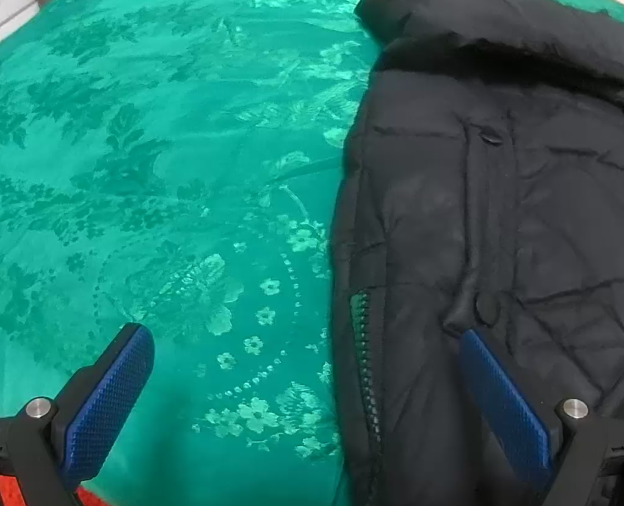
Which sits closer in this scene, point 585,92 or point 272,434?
point 272,434

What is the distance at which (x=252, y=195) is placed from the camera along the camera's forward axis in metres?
0.22

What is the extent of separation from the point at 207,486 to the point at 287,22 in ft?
1.38

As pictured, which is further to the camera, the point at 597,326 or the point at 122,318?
the point at 122,318

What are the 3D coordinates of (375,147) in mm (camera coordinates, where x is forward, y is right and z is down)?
(204, 36, -59)

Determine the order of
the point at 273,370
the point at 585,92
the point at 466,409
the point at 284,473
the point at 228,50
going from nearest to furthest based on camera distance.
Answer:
the point at 466,409, the point at 284,473, the point at 273,370, the point at 585,92, the point at 228,50

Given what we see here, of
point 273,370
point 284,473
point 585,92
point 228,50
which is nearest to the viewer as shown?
point 284,473

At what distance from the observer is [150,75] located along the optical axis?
0.988 ft

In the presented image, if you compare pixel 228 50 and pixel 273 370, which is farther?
pixel 228 50

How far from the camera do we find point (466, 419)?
0.374 feet

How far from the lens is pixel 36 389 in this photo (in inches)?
5.89

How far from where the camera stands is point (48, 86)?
308mm

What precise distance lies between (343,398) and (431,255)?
6.9 centimetres

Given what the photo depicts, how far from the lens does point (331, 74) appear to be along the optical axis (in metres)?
0.29

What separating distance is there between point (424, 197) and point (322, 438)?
0.12 metres

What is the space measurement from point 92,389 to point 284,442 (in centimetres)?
9.5

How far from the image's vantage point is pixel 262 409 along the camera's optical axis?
153 millimetres

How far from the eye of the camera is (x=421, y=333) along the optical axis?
0.13 metres

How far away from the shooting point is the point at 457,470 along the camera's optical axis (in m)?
0.10

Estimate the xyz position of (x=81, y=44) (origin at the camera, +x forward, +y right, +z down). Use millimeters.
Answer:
(364, -300, -266)

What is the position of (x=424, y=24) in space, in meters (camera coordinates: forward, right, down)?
(0.259, 0.095, -0.188)

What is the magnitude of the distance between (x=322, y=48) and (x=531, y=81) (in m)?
0.20

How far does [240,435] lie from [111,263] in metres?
0.12
